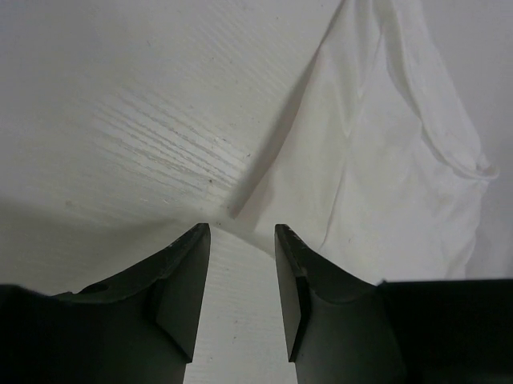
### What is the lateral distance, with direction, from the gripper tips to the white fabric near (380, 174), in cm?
Maybe 11.4 cm right.

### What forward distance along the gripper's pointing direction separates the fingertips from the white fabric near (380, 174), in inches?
3.9 in from the fingertips.

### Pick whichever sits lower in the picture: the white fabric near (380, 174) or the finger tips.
In the picture, the finger tips appear lower than the white fabric near (380, 174).

